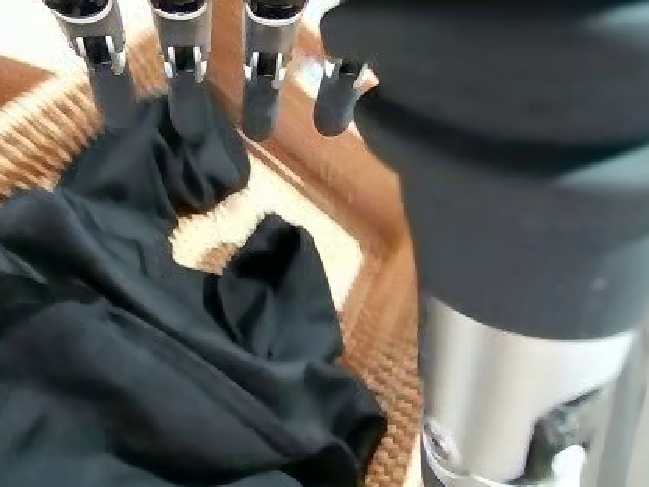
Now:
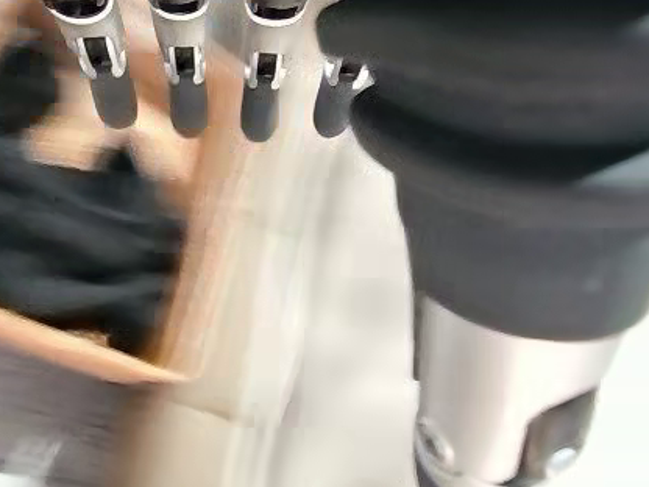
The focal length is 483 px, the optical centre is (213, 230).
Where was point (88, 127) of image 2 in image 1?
[217, 222]
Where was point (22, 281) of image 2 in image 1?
[36, 458]
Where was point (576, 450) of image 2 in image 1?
on the gripper
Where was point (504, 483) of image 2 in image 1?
on the gripper
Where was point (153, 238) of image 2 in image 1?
[295, 414]
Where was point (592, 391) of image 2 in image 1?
on the gripper
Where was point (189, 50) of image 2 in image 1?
on the gripper
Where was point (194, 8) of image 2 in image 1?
on the gripper
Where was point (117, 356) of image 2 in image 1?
out of view
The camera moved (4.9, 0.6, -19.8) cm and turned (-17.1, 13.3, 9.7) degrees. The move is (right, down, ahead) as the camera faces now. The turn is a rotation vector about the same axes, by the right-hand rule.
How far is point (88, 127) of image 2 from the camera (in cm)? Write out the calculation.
In image 1: (217, 222)
Lens distortion: small
Without the rotation = (217, 222) rotated by (17.1, -13.3, -9.7) degrees = (85, 80)
Shift in y = 80 - 127 = -47 px
Pixels from centre = 80 - 230 = -150 px
Depth = (focal length * move down - pixels from centre * move ahead) / shift = (483 * 0.6 - (-150) * (-19.8)) / (-47) = (289.8 - 2970) / (-47) = -2680.2 / (-47) = 57.0 cm
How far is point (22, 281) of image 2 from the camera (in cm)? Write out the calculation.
In image 1: (36, 458)
Lens distortion: small
Without the rotation = (36, 458) rotated by (17.1, -13.3, -9.7) degrees = (-48, 349)
Shift in x = -48 - 22 = -70 px
Pixels from centre = -48 - 213 = -261 px
Depth = (focal length * move right - pixels from centre * move ahead) / shift = (483 * 4.9 - (-261) * (-19.8)) / (-70) = (2366.7 - 5167.8) / (-70) = -2801.1 / (-70) = 40.0 cm
